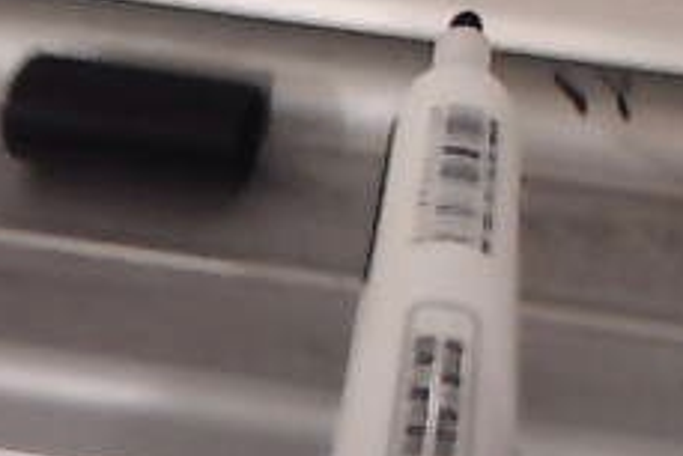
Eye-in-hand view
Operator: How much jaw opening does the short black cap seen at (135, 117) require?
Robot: 0.7 in.
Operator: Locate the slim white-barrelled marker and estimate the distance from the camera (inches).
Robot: (425, 442), 4.1 in
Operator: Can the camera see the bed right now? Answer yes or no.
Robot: No.
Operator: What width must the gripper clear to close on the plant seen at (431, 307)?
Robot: Not found.
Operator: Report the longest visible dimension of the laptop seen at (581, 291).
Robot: Laptop not found.
